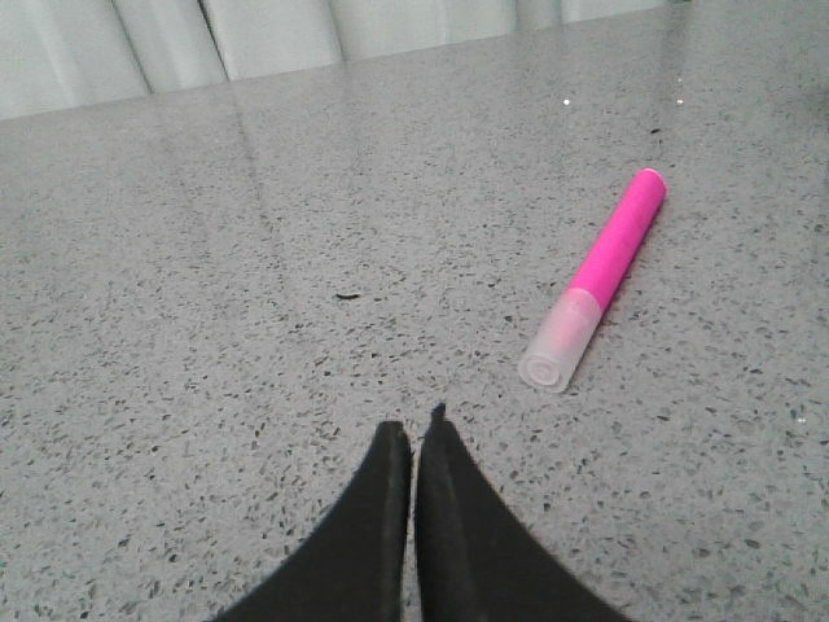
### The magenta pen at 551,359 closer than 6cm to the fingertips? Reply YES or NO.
NO

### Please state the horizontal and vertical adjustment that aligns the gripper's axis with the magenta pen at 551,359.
4.5cm to the right, 2.2cm down

